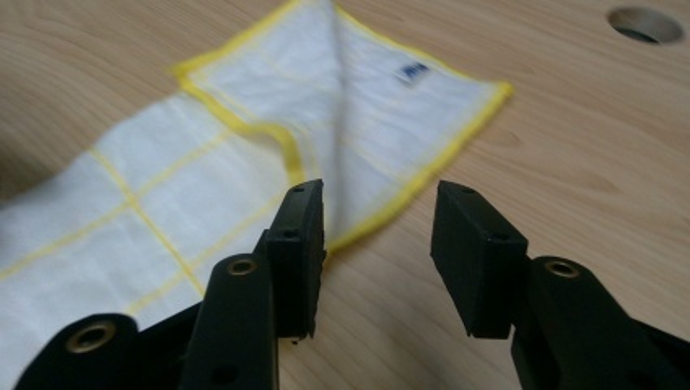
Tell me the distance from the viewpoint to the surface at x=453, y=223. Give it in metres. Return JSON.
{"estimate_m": 0.083}
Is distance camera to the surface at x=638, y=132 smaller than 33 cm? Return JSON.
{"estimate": true}
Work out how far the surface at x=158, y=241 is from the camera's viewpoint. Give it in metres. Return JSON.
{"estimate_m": 0.153}
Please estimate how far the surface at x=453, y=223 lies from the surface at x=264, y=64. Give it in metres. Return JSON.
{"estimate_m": 0.152}
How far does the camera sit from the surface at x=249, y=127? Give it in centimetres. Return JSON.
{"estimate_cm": 16.6}
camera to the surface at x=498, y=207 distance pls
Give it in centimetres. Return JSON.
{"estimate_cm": 16.6}
